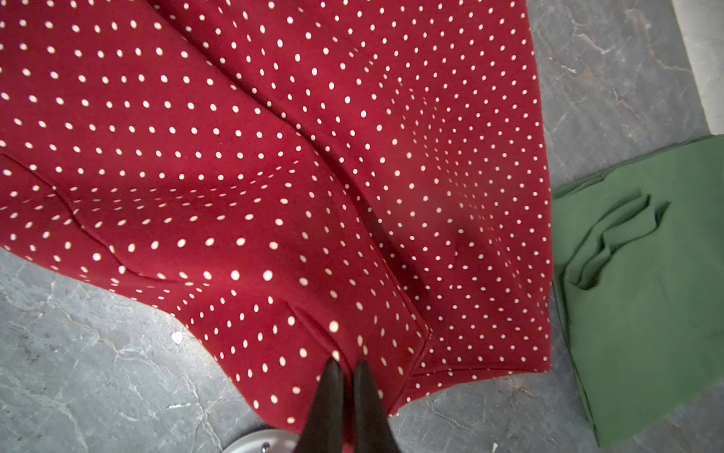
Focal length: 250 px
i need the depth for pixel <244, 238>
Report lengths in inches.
4.8
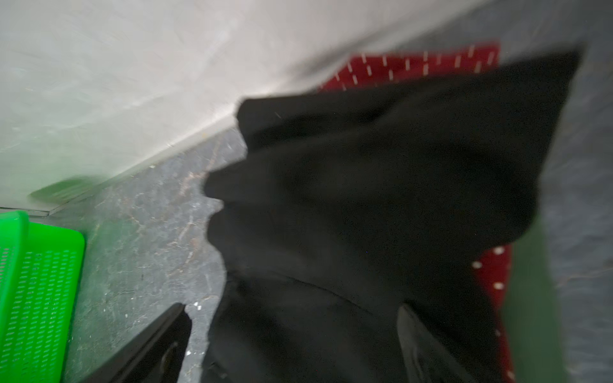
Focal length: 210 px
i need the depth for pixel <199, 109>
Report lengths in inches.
11.9
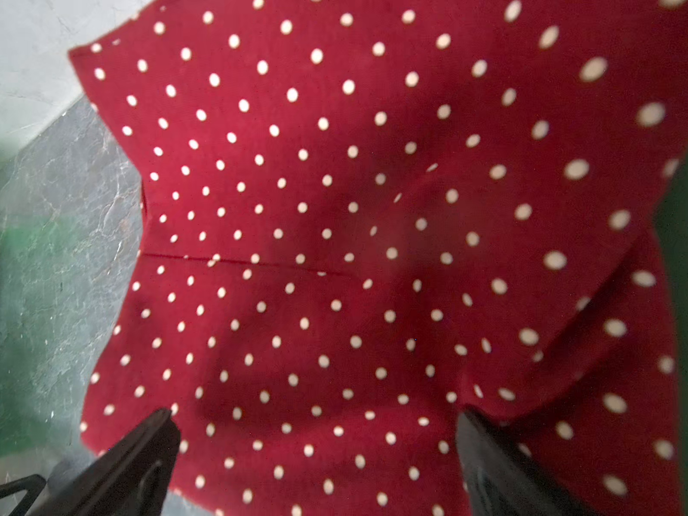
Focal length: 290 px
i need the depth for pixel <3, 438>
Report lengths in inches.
12.7
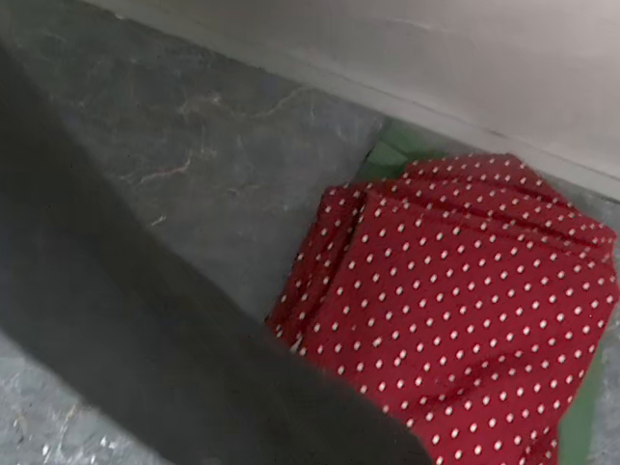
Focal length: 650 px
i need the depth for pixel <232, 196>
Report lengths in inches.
19.3
